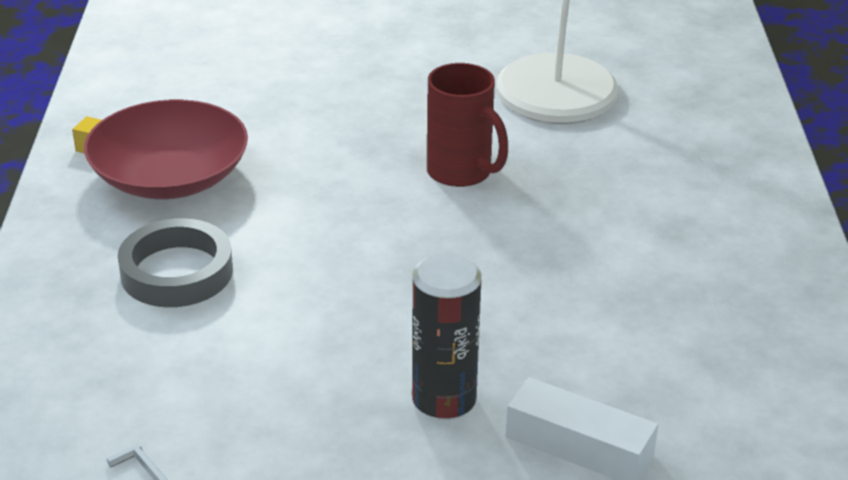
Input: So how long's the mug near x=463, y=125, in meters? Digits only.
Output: 0.12
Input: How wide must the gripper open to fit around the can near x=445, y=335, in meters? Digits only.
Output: 0.05
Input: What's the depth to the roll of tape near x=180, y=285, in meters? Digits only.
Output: 1.30
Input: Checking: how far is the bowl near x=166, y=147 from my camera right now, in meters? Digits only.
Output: 1.51
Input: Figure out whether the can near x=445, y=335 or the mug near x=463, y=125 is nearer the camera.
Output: can
